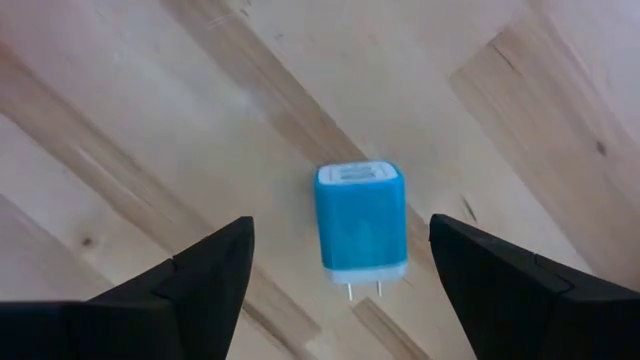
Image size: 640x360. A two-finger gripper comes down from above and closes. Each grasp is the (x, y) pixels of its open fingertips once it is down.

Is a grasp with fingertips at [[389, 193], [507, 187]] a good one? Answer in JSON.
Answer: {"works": false, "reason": "finger_hits_object"}

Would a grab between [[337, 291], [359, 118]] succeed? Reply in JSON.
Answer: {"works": true}

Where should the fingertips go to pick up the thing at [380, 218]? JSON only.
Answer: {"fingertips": [[294, 219], [420, 202]]}

